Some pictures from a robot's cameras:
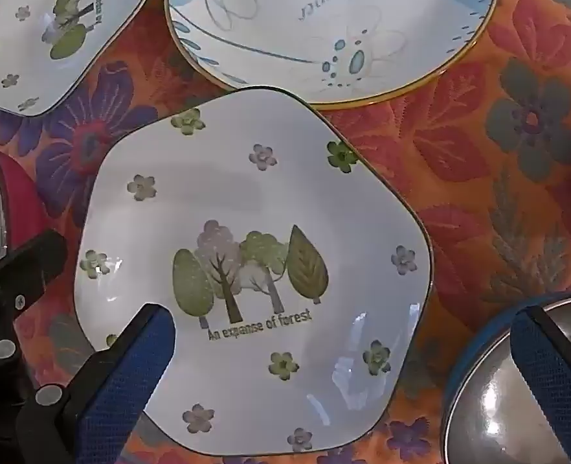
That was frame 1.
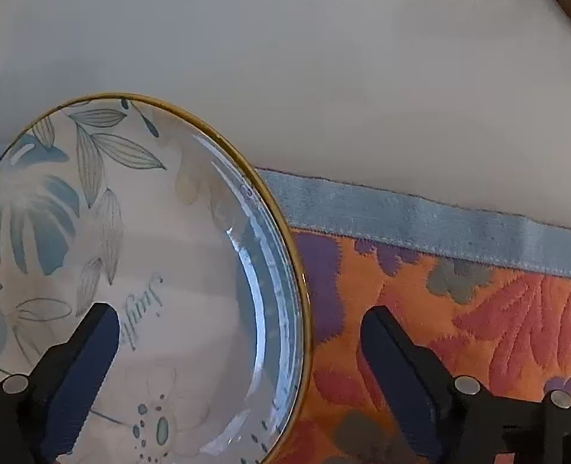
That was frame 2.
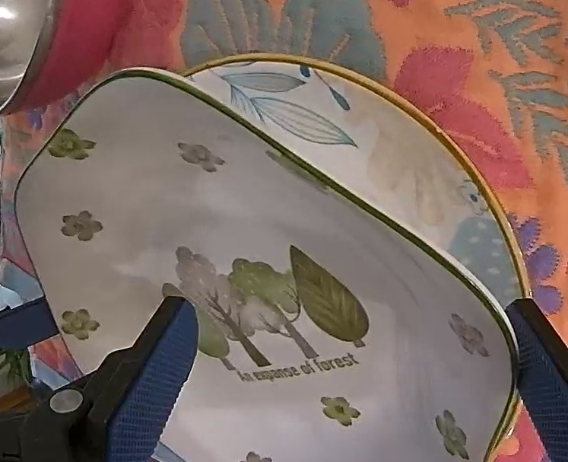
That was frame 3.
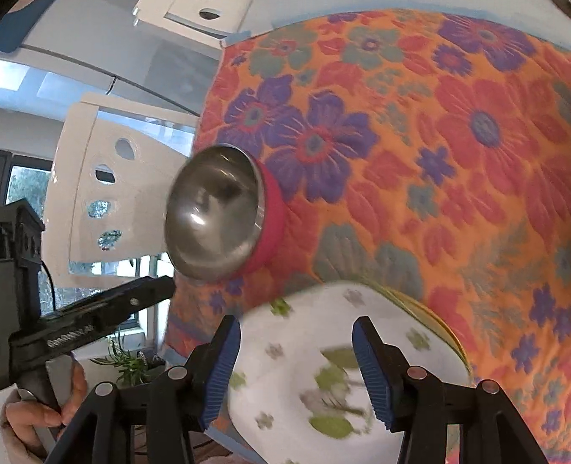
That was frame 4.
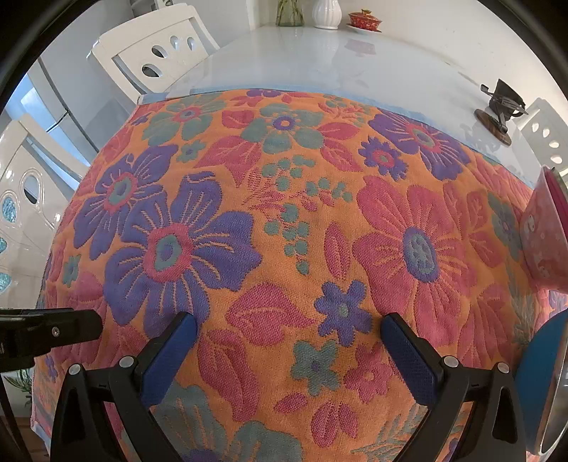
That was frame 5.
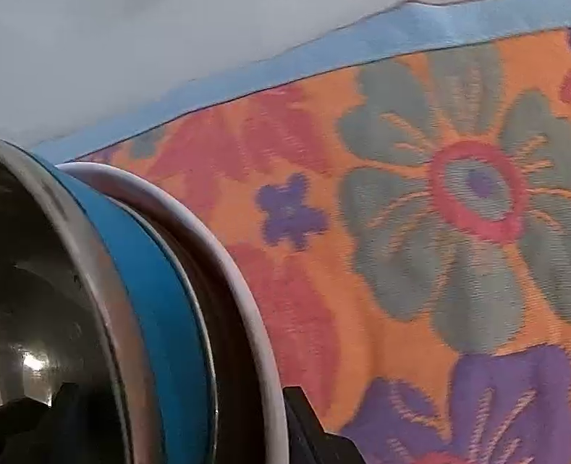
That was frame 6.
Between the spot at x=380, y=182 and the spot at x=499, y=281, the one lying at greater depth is the spot at x=380, y=182.
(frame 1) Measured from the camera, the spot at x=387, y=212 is 19.2 centimeters away.
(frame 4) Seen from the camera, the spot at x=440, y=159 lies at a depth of 17.1 centimeters.
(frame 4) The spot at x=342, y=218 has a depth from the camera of 21.3 centimeters.
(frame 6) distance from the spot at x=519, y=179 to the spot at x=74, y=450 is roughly 15.4 centimeters
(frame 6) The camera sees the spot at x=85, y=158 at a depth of 21.8 centimeters.
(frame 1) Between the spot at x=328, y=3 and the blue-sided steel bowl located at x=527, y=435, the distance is 27.6 centimeters.
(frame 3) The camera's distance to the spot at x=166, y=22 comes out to 18.9 centimeters.
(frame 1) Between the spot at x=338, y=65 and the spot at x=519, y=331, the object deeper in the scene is the spot at x=338, y=65.
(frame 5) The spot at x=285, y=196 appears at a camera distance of 12.0 centimeters.
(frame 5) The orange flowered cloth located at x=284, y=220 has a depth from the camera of 11.5 centimeters.
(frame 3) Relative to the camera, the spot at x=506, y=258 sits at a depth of 13.7 centimeters.
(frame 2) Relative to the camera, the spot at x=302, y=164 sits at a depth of 14.3 centimeters.
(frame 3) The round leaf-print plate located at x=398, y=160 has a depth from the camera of 14.0 centimeters.
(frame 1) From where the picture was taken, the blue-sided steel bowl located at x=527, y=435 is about 17.0 centimeters away.
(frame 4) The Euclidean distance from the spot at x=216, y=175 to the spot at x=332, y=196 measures 10.6 centimeters.
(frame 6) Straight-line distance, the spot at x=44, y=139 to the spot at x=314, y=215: 18.5 centimeters.
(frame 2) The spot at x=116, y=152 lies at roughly 14.9 centimeters from the camera.
